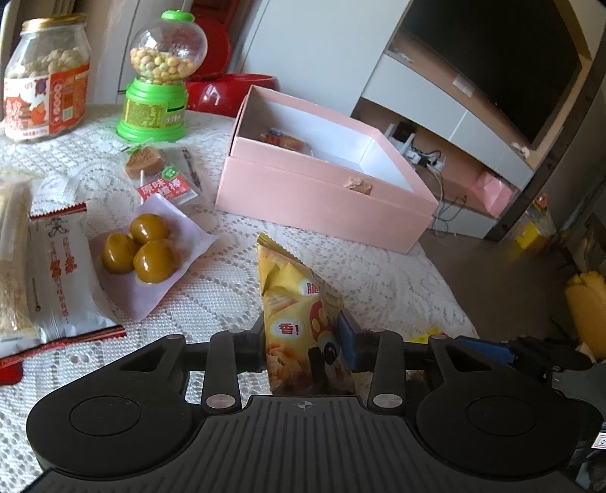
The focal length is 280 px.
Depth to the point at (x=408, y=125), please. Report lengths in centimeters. 140.4 cm.
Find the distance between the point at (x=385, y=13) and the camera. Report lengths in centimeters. 66.3 cm.
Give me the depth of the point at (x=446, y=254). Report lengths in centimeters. 157.7 cm.
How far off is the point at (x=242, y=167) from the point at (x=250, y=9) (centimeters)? 85.4 cm.
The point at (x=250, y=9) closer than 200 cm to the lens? Yes.
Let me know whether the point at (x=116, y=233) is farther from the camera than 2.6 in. Yes.
